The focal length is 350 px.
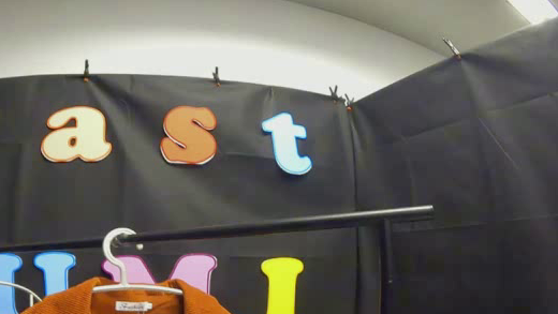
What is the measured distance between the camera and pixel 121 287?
38.5 centimetres

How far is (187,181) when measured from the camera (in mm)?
1058

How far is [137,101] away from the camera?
1.108 m

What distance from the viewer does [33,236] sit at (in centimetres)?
74.4

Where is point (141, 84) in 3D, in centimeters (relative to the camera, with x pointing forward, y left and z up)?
(115.0, 46.8, 31.7)

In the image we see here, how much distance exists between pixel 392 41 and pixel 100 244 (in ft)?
11.033

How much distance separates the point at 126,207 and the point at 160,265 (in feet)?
0.733

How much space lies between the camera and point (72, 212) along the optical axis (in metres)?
0.833

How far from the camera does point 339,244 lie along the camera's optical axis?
4.012 feet

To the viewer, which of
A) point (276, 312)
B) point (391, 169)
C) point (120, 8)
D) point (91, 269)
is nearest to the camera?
point (91, 269)

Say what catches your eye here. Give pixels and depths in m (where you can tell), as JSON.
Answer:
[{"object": "white hanger", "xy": [126, 285]}, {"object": "black rail", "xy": [238, 232], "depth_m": 0.403}]

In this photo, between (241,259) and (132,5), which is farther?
(132,5)

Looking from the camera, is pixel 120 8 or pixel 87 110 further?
pixel 120 8

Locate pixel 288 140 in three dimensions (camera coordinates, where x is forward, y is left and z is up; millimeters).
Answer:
(1326, -37, 70)

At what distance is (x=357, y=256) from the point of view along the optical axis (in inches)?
48.65

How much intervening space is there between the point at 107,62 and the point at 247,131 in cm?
61.2

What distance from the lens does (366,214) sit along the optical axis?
1.298ft

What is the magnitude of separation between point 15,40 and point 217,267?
5.568 feet
